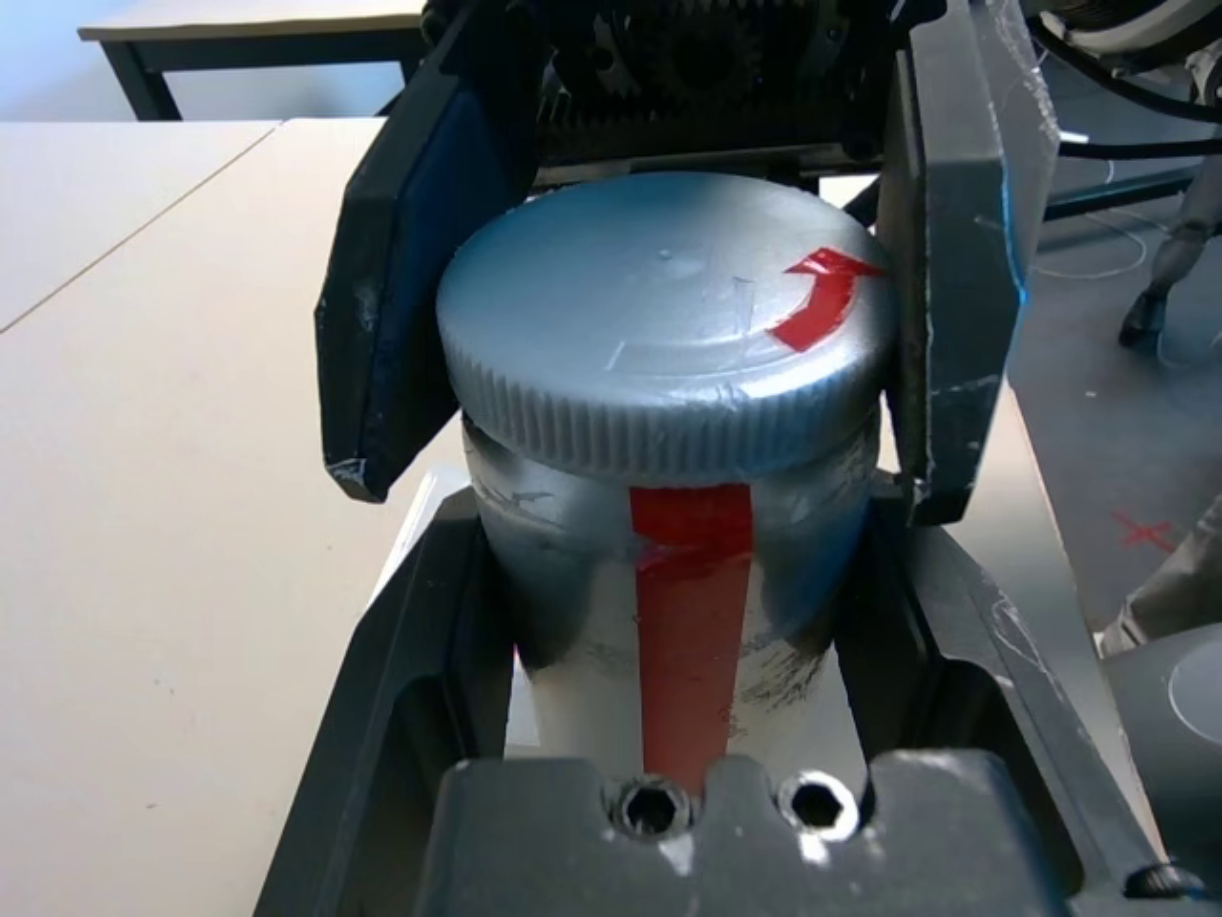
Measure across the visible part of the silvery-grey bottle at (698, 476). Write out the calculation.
Real span ≈ 4.8 cm
Edge pixels: (482, 513), (878, 447)
Span in pixels = √((878 − 482)² + (513 − 447)²) = 401 px
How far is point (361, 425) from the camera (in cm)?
8.9
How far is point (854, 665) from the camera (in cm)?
10.1
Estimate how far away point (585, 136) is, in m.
0.140
